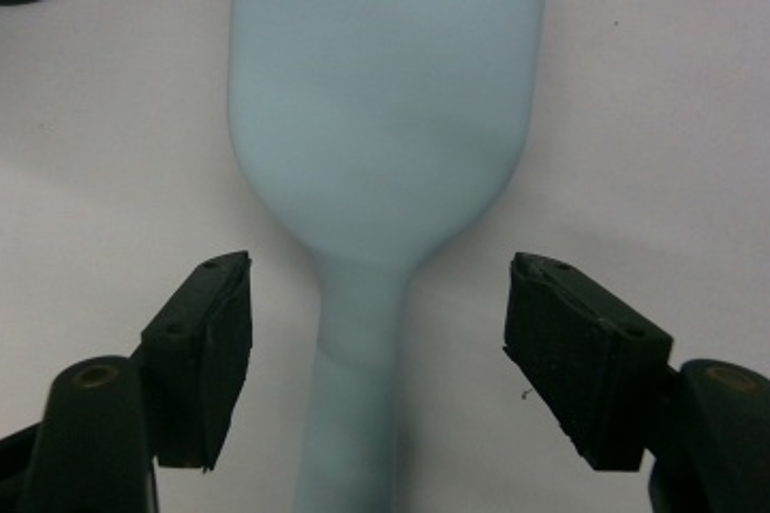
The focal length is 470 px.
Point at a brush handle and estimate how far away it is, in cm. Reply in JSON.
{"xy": [345, 486], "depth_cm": 9.5}
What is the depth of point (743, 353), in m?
0.134
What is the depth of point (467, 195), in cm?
10.0
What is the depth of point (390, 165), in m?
0.098
